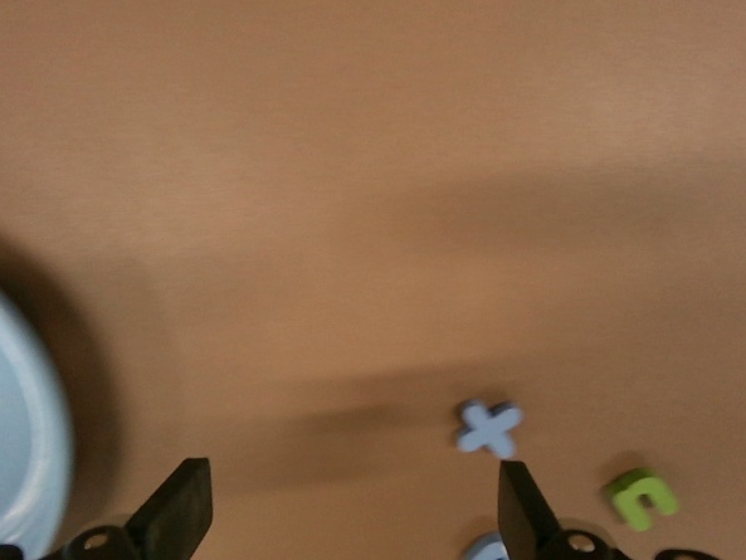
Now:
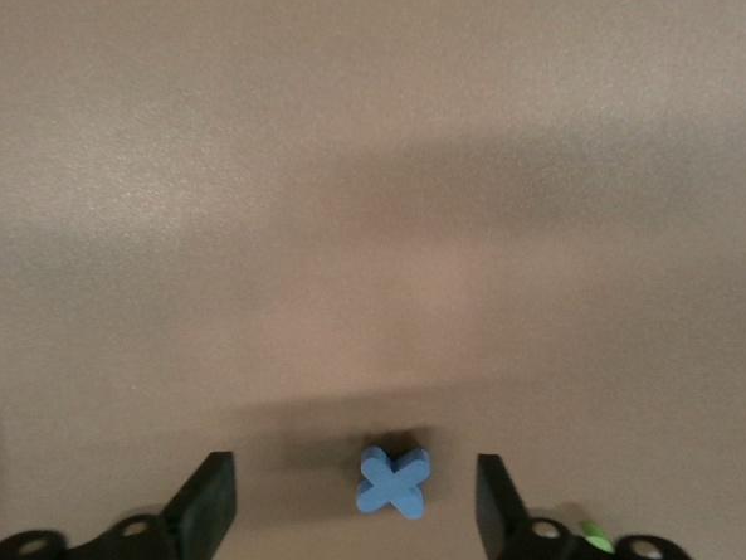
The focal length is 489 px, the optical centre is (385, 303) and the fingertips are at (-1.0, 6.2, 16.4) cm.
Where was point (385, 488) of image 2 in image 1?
[483, 431]
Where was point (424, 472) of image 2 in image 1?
[515, 418]
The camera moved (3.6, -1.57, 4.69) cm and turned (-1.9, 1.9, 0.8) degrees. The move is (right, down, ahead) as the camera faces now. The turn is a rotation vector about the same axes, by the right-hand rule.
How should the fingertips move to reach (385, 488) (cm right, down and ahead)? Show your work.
In image 1: (483, 431)
Lens distortion: small
With the camera's turn undone = (483, 431) rotated by (1.9, -1.9, -0.8) degrees = (467, 412)
Shift in x = 467 - 385 = 82 px
Pixels from centre = 467 - 385 = 82 px
Depth = (focal length · move right - pixels from centre · move ahead) / shift = (489 · 3.6 - 82 · 4.69) / 82 = (1760.4 - 384.58) / 82 = 1375.82 / 82 = 16.8 cm
Right of the camera = (x - centre x) · depth / focal length = (385 - 385) · 16.8 / 489 = 0.0 cm
Down from the camera = (y - centre y) · depth / focal length = (488 - 303) · 16.8 / 489 = 6.4 cm
Offset = (right, down, depth) - fingertips = (0.0, 6.4, 16.8) - (-1.0, 6.2, 16.4) = (1.0, 0.2, 0.4) cm
Would the fingertips close on that exact spot? yes
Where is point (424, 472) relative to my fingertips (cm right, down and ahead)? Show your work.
In image 1: (515, 418)
Lens distortion: small
With the camera's turn undone = (515, 418) rotated by (1.9, -1.9, -0.8) degrees = (498, 398)
Shift in x = 498 - 424 = 74 px
Pixels from centre = 498 - 385 = 113 px
Depth = (focal length · move right - pixels from centre · move ahead) / shift = (489 · 3.6 - 113 · 4.69) / 74 = (1760.4 - 529.97) / 74 = 1230.43 / 74 = 16.6 cm
Right of the camera = (x - centre x) · depth / focal length = (424 - 385) · 16.6 / 489 = 1.3 cm
Down from the camera = (y - centre y) · depth / focal length = (472 - 303) · 16.6 / 489 = 5.7 cm
Offset = (right, down, depth) - fingertips = (1.3, 5.7, 16.6) - (-1.0, 6.2, 16.4) = (2.3, -0.5, 0.2) cm
Would the fingertips close on that exact spot? maybe
